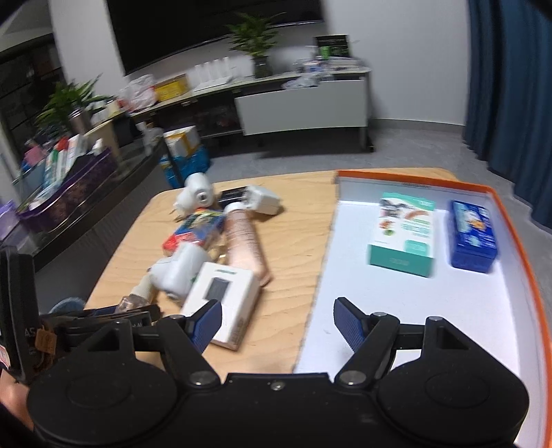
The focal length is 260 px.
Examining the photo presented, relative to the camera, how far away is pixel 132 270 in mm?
339

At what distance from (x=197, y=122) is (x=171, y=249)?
1319mm

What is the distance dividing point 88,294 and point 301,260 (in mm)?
543

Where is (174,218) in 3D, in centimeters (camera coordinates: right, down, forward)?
(-17.7, -3.9, 41.9)

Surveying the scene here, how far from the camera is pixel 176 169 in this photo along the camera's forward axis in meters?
0.787

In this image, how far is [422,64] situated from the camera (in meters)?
1.133

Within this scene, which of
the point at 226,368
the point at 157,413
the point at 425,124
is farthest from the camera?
the point at 425,124

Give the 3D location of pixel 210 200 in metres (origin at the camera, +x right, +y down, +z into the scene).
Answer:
(-0.104, -0.064, 0.387)

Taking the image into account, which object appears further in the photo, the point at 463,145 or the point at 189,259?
the point at 463,145

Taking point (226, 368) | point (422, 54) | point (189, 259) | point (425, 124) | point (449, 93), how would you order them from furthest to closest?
point (425, 124) > point (449, 93) > point (422, 54) > point (189, 259) > point (226, 368)

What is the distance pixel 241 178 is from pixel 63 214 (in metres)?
0.987

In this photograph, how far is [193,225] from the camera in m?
0.357

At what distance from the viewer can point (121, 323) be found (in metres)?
0.079

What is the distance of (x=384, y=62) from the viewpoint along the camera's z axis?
3.964ft

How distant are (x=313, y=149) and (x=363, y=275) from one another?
1288mm

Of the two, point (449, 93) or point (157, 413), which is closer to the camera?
point (157, 413)

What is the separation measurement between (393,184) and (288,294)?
7.97 inches

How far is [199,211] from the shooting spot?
383mm

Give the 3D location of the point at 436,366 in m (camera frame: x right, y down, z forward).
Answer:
(0.043, 0.034, 0.053)

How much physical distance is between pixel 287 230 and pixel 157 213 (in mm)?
260

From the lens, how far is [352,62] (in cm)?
112.0

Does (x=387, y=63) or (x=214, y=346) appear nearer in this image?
(x=214, y=346)

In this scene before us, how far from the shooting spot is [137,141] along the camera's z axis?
0.686 m
